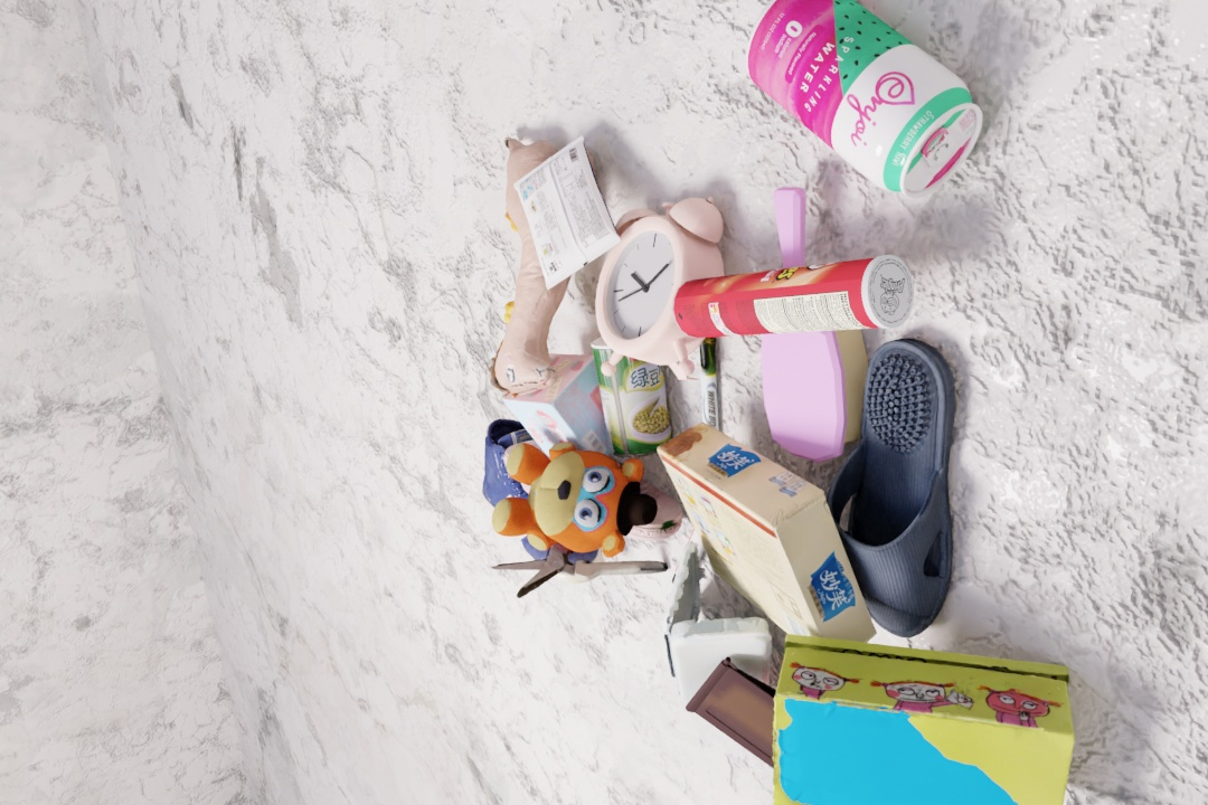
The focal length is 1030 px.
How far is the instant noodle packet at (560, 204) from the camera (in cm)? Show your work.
Edges: (580, 137), (550, 288)
True size across the line of sight: about 14.8 cm
Size in pixels = sqrt((580 - 550)^2 + (288 - 137)^2) = 154 px
Distance from the camera = focal length * true size / size in pixels = 1030 * 14.8 / 154 = 99.0 cm
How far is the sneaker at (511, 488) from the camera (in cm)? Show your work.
Edges: (493, 421), (573, 563)
True size across the line of sight: about 19.4 cm
Size in pixels = sqrt((573 - 493)^2 + (563 - 421)^2) = 163 px
Distance from the camera = focal length * true size / size in pixels = 1030 * 19.4 / 163 = 122.6 cm
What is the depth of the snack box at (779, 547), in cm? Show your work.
Edges: (707, 425), (811, 635)
True size across the line of sight: about 20.5 cm
Size in pixels = sqrt((811 - 707)^2 + (635 - 425)^2) = 234 px
Distance from the camera = focal length * true size / size in pixels = 1030 * 20.5 / 234 = 90.2 cm
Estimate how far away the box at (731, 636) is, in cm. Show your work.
Edges: (691, 540), (691, 701)
True size across the line of sight: about 15.7 cm
Size in pixels = 701 - 540 = 161 px
Distance from the camera = focal length * true size / size in pixels = 1030 * 15.7 / 161 = 100.4 cm
